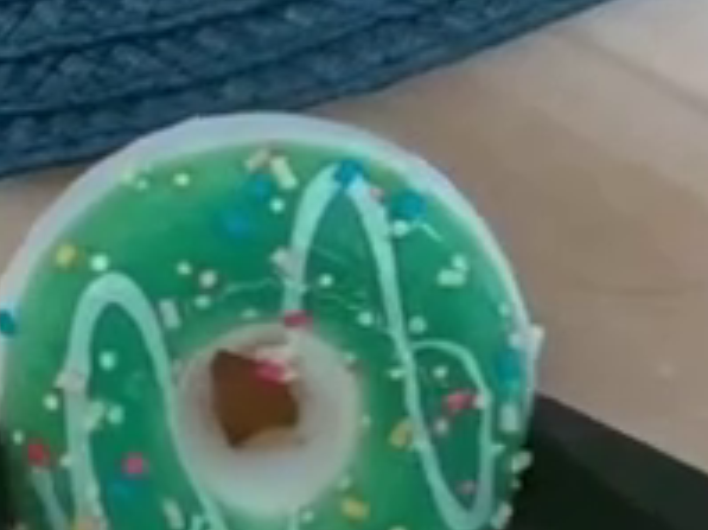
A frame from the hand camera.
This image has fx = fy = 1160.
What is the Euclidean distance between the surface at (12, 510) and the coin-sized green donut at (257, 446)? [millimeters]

That's roughly 21 millimeters.

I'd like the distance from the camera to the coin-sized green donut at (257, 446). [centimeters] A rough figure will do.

10 centimeters from the camera.

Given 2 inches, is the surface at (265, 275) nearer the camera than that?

No

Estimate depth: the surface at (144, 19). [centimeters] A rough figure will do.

Depth: 9 centimeters.

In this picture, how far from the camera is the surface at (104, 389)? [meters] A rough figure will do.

Estimated at 0.09 meters.

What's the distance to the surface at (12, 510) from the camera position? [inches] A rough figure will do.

Its depth is about 4 inches.

